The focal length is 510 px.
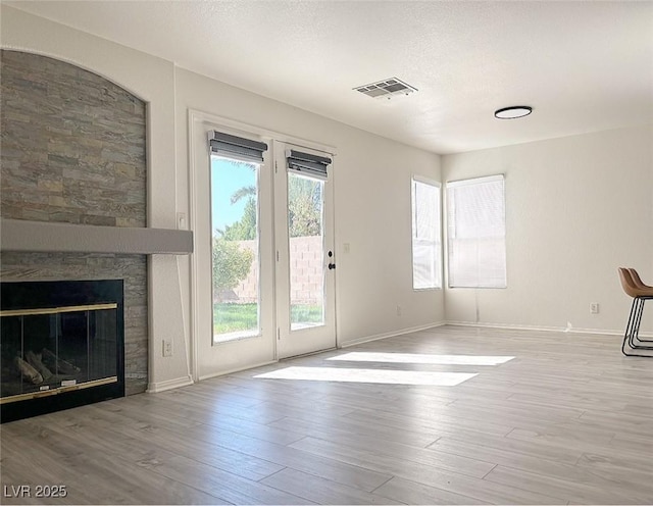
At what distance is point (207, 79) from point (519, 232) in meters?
4.67

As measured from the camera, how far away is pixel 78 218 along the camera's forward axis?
340 cm

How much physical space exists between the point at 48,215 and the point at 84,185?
1.08 feet

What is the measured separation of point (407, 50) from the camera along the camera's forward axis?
151 inches

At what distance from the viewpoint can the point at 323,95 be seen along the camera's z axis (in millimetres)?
4840

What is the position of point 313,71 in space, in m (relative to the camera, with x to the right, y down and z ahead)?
(-0.11, -1.49, 4.24)

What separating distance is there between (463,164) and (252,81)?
4.04m

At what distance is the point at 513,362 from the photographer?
15.0 ft

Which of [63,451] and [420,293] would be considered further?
[420,293]

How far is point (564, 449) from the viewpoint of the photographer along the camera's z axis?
7.97 ft

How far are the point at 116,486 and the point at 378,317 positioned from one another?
14.4 ft

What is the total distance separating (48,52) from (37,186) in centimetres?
87

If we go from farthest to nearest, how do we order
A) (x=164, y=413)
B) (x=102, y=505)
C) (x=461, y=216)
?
(x=461, y=216), (x=164, y=413), (x=102, y=505)

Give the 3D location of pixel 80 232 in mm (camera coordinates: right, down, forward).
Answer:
(-1510, -128, 3152)

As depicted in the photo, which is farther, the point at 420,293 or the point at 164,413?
the point at 420,293

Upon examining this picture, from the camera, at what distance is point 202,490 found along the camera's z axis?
2.05 m

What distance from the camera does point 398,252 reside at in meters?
6.67

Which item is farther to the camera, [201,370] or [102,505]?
[201,370]

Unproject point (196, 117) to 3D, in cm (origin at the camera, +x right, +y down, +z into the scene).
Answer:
(-106, -110, 420)

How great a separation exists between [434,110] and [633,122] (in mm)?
2558

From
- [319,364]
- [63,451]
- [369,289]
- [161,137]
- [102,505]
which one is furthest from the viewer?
[369,289]

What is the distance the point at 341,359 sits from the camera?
4898 millimetres

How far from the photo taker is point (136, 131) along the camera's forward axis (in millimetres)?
3791
